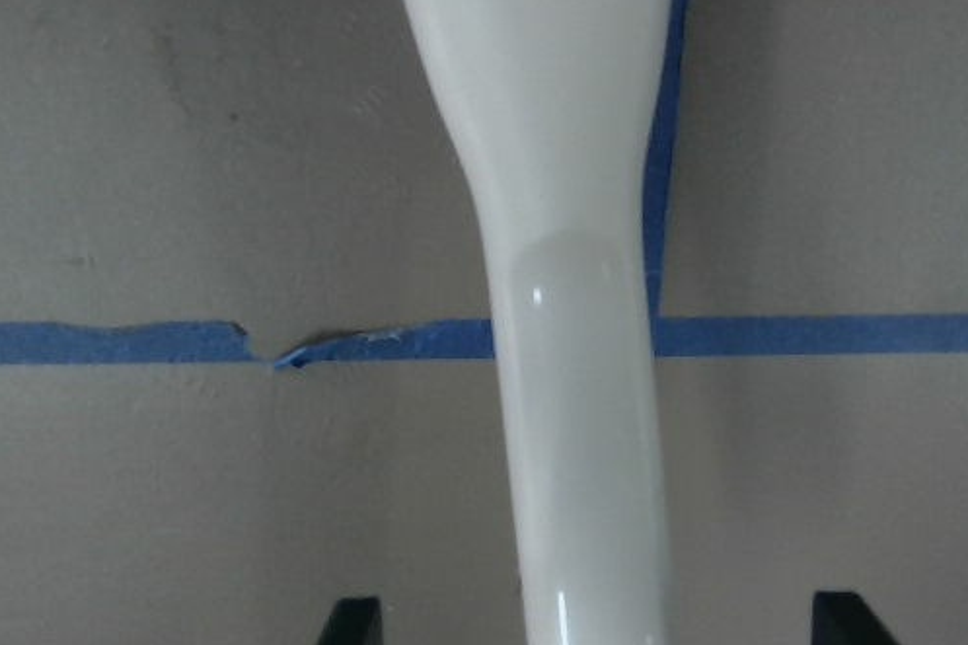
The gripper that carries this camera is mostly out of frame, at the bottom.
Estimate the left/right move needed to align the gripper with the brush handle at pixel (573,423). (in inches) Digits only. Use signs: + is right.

-0.2

